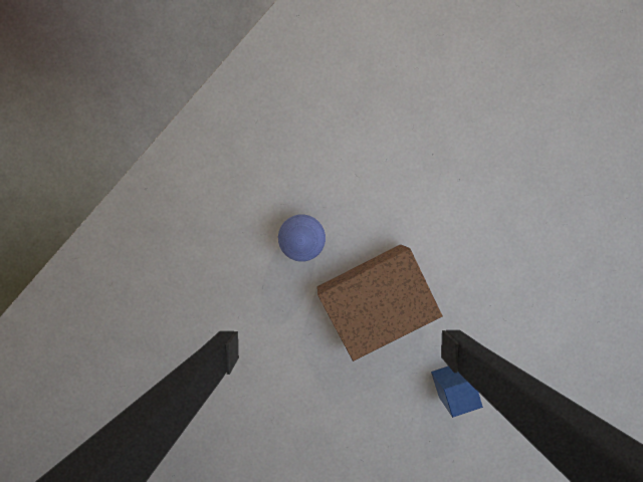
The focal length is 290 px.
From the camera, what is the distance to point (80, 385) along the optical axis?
1.158 feet

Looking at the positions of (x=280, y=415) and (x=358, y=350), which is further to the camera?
(x=280, y=415)

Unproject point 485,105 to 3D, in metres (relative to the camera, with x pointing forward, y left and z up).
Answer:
(0.331, -0.190, 0.156)

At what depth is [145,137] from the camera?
3.058ft

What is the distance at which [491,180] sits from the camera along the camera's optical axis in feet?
1.116

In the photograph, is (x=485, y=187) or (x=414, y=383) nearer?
(x=485, y=187)

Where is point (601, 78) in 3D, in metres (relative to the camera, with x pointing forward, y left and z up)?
(0.331, -0.324, 0.188)

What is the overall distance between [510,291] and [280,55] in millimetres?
391

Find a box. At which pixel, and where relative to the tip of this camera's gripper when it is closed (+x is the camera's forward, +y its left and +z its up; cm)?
[379, 301], offset (17.6, -5.4, -1.7)

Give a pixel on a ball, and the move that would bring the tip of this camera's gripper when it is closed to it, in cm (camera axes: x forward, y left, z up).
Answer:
(301, 238), offset (15.1, 2.9, 5.2)

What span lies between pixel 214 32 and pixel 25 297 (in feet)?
3.018

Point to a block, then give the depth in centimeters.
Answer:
(455, 392), 32.7 centimeters

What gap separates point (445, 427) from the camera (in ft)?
1.222

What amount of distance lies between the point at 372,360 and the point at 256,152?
290mm

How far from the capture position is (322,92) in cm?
32.4

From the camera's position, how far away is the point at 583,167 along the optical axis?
0.341 m

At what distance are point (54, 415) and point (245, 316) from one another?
270mm

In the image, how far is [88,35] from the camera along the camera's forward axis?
2.938 feet

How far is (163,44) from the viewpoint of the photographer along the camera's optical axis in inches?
35.60

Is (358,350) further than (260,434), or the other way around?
(260,434)
